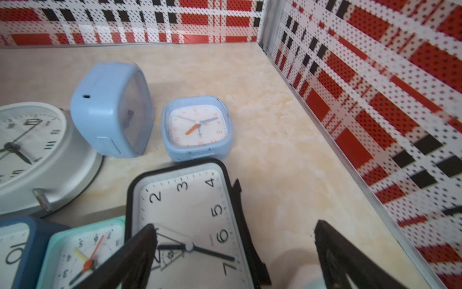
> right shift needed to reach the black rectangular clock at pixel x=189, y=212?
No
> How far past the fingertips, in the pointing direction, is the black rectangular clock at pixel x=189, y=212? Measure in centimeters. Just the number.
4.9
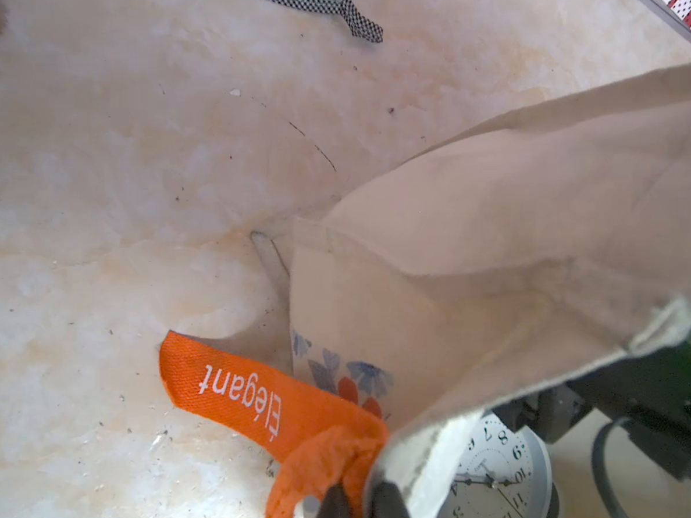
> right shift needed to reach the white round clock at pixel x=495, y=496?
Yes
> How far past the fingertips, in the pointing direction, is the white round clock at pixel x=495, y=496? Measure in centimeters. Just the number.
13.0
